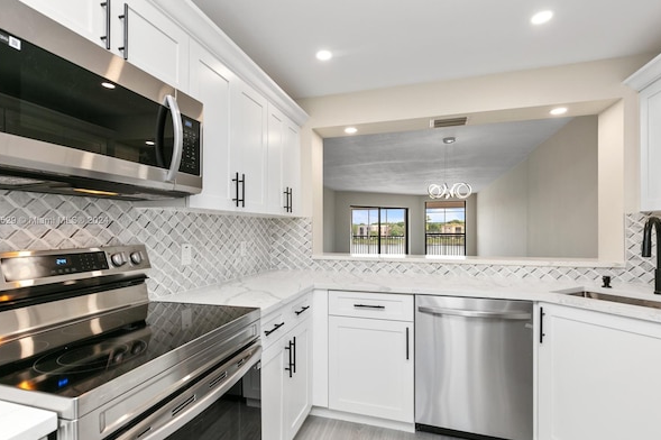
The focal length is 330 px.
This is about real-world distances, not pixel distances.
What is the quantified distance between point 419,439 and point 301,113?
8.29 feet

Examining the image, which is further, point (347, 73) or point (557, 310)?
point (347, 73)

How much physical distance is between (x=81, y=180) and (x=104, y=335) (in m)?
0.52

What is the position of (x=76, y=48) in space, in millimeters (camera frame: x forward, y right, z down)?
(970, -750, -506)

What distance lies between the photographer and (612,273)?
235cm

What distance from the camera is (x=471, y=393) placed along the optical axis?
203cm

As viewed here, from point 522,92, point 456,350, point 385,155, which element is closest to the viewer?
point 456,350

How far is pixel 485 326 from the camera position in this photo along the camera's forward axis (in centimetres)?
200

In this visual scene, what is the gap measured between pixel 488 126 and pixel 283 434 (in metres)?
3.82

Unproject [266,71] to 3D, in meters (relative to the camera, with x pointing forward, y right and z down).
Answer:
(2.55, -0.49, -1.14)

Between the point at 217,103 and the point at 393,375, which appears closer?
the point at 217,103

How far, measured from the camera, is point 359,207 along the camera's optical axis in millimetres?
11045

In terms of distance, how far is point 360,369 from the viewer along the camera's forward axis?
7.26 feet

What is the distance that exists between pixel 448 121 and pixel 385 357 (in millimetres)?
1955

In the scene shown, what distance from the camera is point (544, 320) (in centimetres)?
193

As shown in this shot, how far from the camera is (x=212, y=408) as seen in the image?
1.13m

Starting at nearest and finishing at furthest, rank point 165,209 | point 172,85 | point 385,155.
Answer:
point 172,85
point 165,209
point 385,155

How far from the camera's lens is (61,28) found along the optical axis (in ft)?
3.05

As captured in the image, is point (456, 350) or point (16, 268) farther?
point (456, 350)

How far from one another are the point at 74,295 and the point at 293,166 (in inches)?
72.9

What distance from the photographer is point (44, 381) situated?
0.75 metres

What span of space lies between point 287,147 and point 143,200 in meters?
1.37

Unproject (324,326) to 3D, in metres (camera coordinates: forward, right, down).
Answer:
(2.26, -0.04, 0.72)
